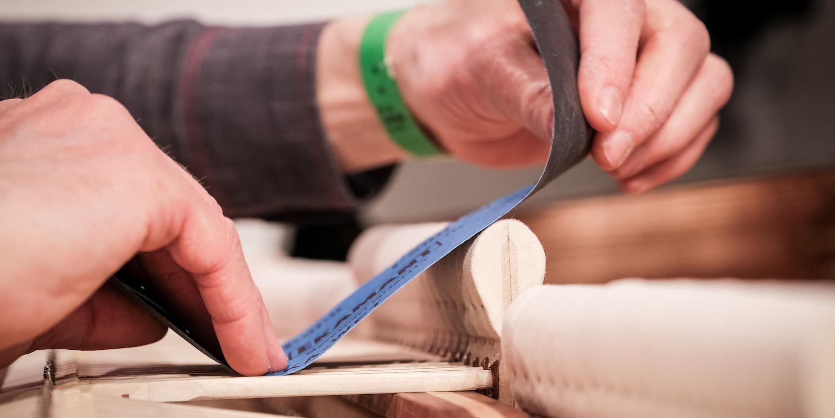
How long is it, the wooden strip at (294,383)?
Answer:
approx. 10.6 cm
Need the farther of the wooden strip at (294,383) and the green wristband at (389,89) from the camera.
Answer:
the green wristband
